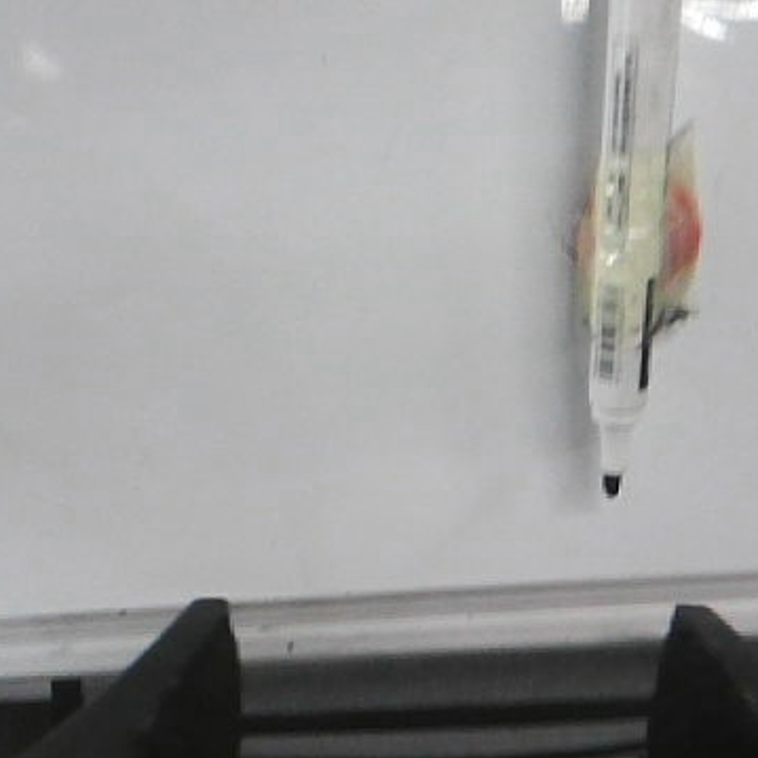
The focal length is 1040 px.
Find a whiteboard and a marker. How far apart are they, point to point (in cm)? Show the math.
Whiteboard: pixel (174, 216), depth ≈ 26.2 cm
Marker: pixel (642, 9), depth ≈ 23.8 cm
Gap across the image ≈ 12.1 cm
Depth gap = 26.2 - 23.8 = 2.4 cm
Straight-line distance = √(gap across the image² + depth gap²) = √(12.1² + 2.4²) = 12.3 cm
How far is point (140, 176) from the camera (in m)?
0.259
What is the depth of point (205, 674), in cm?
9.7
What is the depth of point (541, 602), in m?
0.299
